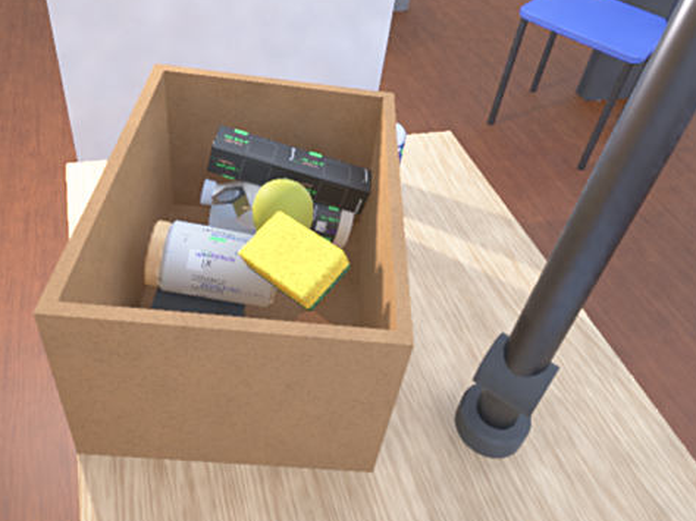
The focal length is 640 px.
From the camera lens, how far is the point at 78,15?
45.45 inches

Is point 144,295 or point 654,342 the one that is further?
point 654,342

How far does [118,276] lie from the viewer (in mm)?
679

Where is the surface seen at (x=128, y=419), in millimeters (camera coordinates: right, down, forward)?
(-205, 148, 609)

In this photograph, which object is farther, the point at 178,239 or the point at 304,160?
the point at 304,160

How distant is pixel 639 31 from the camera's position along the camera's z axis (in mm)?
2085

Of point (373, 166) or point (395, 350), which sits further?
point (373, 166)

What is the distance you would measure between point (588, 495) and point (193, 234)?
51.0 cm

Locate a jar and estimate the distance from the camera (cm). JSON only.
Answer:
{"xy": [203, 264], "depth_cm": 67.8}

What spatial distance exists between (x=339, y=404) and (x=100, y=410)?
0.220 metres

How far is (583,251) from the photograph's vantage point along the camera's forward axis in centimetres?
53.5

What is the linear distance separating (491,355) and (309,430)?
19.5cm

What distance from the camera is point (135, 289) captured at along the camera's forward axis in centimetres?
76.2

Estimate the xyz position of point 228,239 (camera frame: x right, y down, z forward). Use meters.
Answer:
(-0.130, -0.023, 0.693)

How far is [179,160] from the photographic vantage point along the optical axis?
0.871 m

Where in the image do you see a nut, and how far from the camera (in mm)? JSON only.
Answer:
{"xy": [231, 203], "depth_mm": 723}

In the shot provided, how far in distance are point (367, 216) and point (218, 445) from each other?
35.3 cm

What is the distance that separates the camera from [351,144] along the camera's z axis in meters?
0.848

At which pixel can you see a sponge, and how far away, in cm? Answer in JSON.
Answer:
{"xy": [295, 260], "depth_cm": 61.0}

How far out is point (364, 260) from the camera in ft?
2.730

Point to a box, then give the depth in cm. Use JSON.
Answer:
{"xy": [290, 163], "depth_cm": 75.2}
